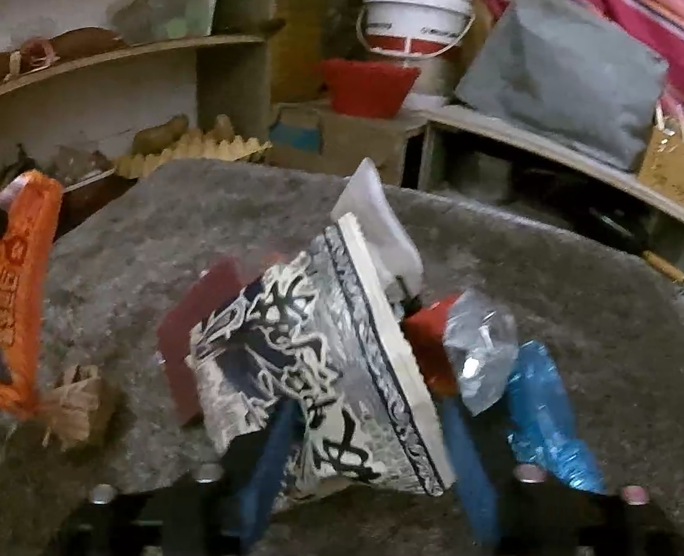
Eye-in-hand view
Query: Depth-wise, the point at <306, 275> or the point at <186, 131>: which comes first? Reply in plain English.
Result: Closer: the point at <306, 275>
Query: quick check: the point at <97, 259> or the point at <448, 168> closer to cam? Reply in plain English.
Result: It looks like the point at <97, 259> is nearer.
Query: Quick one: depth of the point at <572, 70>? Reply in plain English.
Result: About 0.583 m.
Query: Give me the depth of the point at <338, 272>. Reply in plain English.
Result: Estimated at 0.119 m.
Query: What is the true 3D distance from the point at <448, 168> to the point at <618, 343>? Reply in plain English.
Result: Around 0.702 m, point to point.
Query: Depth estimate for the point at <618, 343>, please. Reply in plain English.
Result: Roughly 0.255 m.
